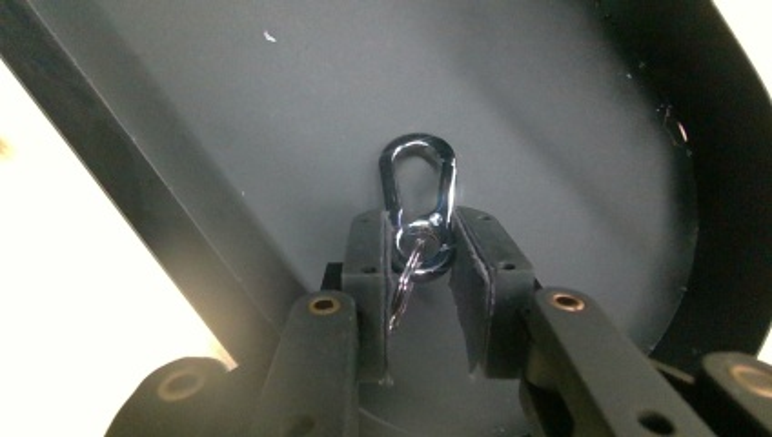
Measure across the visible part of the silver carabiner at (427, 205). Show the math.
Physical size ≈ 1.8 cm
Opposite edges: (389, 211), (454, 202)
Apparent size = √((454 - 389)² + (211 - 202)²) = 66 px
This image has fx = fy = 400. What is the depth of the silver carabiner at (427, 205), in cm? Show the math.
Distance = focal length · physical size / apparent size = 400 · 1.8 / 66 = 10.9 cm
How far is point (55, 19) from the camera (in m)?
0.125
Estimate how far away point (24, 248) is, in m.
0.128
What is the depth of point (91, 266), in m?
0.129
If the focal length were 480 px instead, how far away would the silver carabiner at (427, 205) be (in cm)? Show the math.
Distance = focal length · physical size / apparent size = 480 · 1.8 / 66 = 13.1 cm
